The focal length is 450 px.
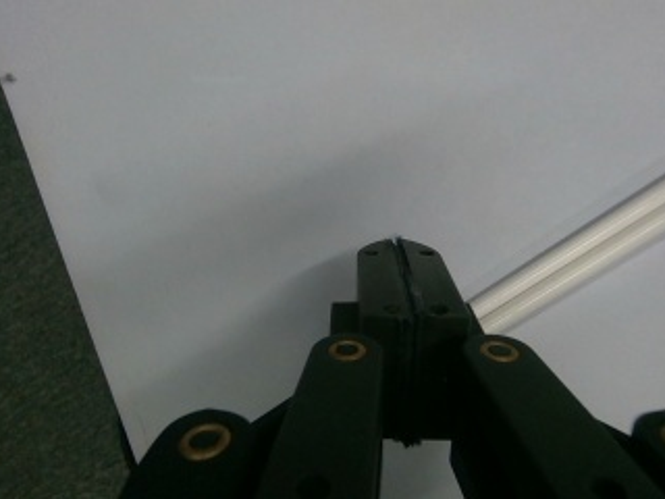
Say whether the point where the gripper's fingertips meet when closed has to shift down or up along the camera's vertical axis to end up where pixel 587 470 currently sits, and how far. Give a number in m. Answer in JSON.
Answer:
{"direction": "down", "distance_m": 0.016}

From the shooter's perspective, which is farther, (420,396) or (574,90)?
(574,90)

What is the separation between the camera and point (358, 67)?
14.7 cm

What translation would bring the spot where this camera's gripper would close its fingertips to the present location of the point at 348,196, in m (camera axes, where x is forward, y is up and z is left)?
(0.020, 0.023, 0.011)

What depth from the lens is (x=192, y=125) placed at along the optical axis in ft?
0.470

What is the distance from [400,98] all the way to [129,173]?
0.283 ft

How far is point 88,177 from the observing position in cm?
13.9

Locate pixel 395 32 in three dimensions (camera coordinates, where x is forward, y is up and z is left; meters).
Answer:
(0.151, 0.073, -0.022)

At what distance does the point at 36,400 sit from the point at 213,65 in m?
0.799

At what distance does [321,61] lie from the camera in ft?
0.487

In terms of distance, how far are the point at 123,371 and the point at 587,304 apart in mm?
125

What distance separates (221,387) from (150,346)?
1.03 inches

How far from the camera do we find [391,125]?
13.9 centimetres

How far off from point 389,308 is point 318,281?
0.034 metres

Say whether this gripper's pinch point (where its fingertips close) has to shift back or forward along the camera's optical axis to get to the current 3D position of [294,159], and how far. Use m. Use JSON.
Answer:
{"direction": "forward", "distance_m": 0.025}

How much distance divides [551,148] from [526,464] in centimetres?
11.0

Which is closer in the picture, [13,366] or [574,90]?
[574,90]

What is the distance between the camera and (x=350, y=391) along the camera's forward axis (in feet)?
0.203

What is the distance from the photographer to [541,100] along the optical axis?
14.0 centimetres

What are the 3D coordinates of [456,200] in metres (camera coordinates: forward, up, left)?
(0.131, 0.014, -0.036)

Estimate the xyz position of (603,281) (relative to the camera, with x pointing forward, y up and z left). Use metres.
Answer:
(0.121, -0.009, -0.075)

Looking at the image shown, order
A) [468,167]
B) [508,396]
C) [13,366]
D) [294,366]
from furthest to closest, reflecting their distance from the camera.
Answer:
[13,366] > [468,167] > [294,366] > [508,396]

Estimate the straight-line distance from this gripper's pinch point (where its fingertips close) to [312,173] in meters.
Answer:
0.044

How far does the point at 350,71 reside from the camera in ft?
0.482

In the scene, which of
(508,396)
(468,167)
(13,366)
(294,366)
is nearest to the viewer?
(508,396)

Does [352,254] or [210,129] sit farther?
[210,129]

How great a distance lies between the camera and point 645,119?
13.6 centimetres
